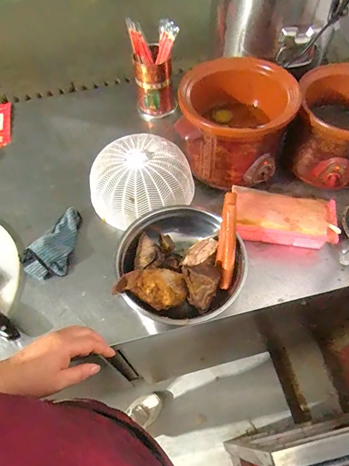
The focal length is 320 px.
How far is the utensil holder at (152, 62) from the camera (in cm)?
87.3
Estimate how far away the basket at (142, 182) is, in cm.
73.1
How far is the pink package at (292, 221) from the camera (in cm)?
68.3
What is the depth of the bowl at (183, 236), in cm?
62.3
